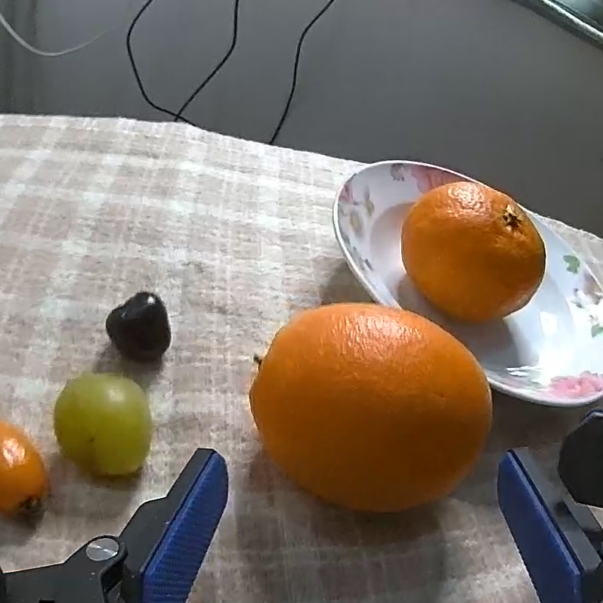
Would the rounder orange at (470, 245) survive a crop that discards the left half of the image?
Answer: Yes.
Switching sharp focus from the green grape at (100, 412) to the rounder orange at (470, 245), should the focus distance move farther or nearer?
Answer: Farther.
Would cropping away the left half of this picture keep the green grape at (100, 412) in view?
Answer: No.
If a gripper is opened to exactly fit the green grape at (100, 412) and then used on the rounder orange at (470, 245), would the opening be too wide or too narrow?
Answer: Too narrow.
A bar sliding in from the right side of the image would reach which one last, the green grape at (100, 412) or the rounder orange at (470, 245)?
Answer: The green grape.
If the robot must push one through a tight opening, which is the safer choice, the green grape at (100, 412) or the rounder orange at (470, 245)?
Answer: The green grape.
